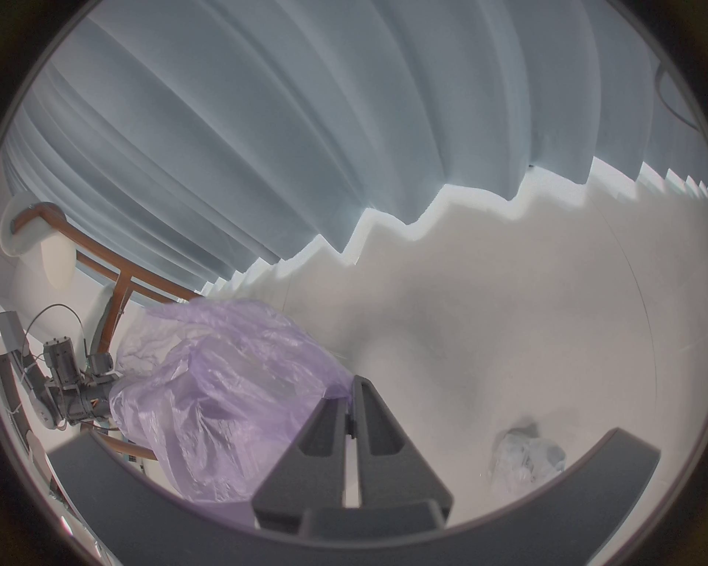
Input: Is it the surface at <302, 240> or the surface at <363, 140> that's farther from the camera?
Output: the surface at <302, 240>
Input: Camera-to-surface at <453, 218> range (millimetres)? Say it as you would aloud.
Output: three hundred seventy-two millimetres
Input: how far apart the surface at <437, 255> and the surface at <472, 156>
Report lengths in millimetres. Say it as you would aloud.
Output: two hundred four millimetres
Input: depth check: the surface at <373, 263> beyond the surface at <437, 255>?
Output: yes
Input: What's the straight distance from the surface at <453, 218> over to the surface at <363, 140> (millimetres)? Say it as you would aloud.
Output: two hundred forty-six millimetres
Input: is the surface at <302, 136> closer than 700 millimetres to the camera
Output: yes
